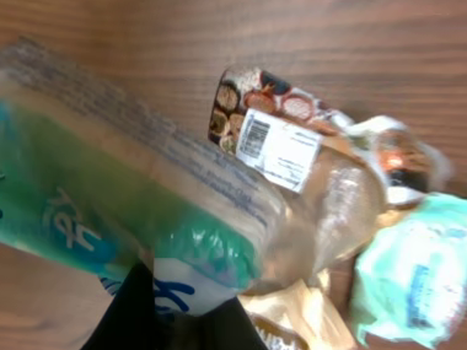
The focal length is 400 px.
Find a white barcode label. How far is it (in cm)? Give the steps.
Position in the image: (277, 145)
Opposite edges: (240, 136), (311, 164)
Size in pixels = sqrt((311 - 240)^2 + (164 - 136)^2) = 76 px
True size ≈ 4.8 cm
Depth = focal length * true size / size in pixels = 400 * 4.8 / 76 = 25.3 cm
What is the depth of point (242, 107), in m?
0.26
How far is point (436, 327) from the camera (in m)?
0.29
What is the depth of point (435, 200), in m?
0.28
